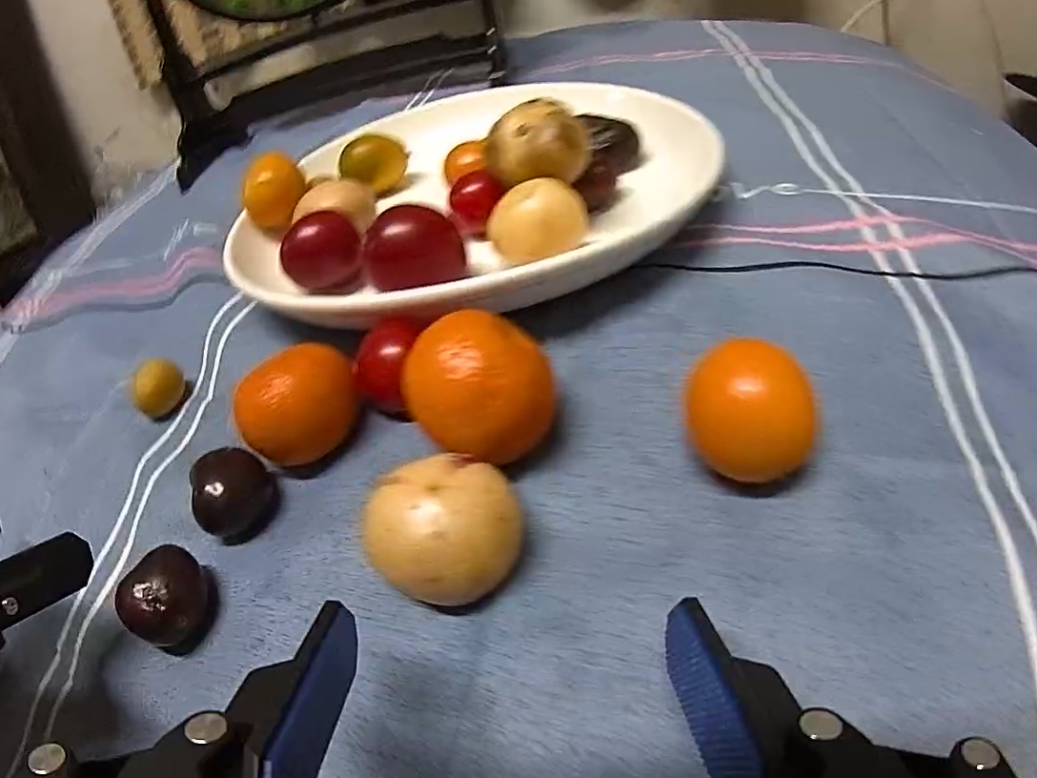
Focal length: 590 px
Width-wise, the pale tan fruit comes in at 4.2 cm.
The photo places the lone orange at a depth of 13.8 cm.
Of the plate and the pale tan fruit, the one nearer the lens is the pale tan fruit.
